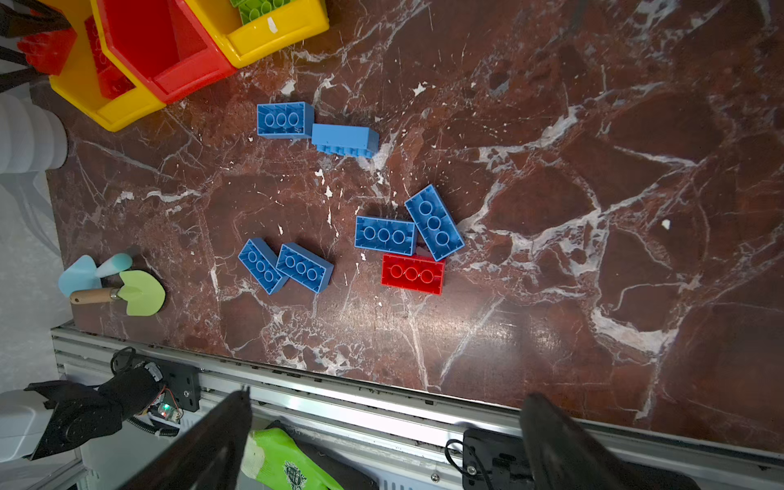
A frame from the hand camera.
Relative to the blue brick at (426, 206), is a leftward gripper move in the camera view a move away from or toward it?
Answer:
Away from
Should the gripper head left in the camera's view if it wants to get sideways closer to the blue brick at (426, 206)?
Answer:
No
